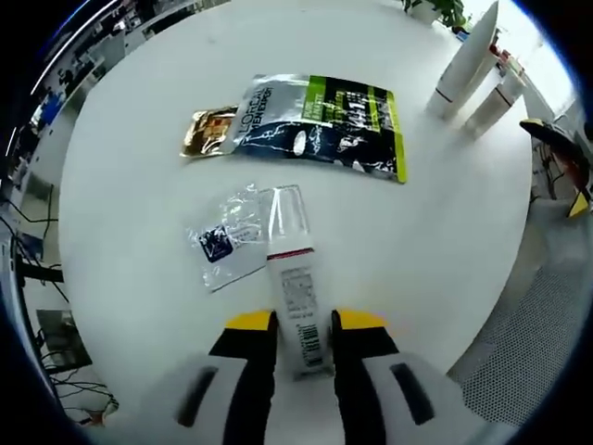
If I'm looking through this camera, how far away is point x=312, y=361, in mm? 105
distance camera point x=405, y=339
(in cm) 11.7
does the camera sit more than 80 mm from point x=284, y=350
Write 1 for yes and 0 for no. 1
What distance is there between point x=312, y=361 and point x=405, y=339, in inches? 3.0
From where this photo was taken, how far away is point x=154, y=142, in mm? 162
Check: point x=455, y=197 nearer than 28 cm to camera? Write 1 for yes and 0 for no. 1
